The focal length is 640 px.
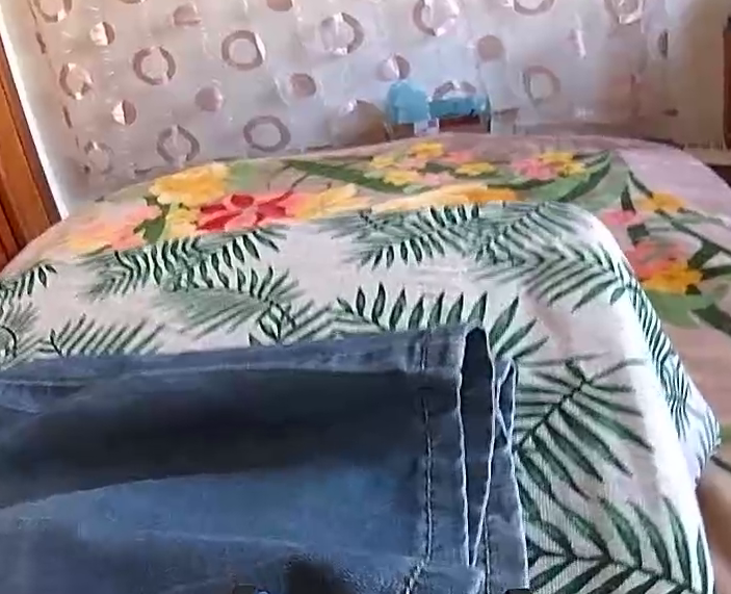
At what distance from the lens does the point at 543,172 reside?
4.087 feet

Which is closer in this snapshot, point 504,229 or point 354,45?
point 504,229

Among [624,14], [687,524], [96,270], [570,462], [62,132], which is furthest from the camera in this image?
[62,132]

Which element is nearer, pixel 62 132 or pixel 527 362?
pixel 527 362

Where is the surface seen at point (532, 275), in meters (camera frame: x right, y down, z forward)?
(0.091, -0.014, 0.350)

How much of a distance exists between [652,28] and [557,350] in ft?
6.35

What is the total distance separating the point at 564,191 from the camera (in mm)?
1140

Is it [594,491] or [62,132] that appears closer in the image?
[594,491]

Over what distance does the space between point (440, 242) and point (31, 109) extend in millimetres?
2278

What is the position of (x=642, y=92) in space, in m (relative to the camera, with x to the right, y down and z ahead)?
(0.865, -0.700, 1.898)

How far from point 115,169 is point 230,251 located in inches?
80.77

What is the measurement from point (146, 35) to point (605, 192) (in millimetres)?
1631

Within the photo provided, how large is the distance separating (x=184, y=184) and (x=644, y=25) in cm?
144.7

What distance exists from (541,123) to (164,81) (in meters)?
1.25

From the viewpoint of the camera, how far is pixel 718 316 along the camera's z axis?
0.73 metres

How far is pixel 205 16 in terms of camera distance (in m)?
1.98

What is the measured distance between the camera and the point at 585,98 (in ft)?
6.38

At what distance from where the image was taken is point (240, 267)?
1.377 ft

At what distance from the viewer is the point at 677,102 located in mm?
1899

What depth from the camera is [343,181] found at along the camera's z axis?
4.363 feet

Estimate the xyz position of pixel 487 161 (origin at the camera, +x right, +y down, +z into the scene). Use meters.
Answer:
(0.249, -0.290, 1.333)

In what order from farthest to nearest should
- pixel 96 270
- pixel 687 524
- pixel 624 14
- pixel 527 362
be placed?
pixel 624 14, pixel 96 270, pixel 527 362, pixel 687 524

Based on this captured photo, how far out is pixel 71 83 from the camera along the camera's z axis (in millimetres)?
2103
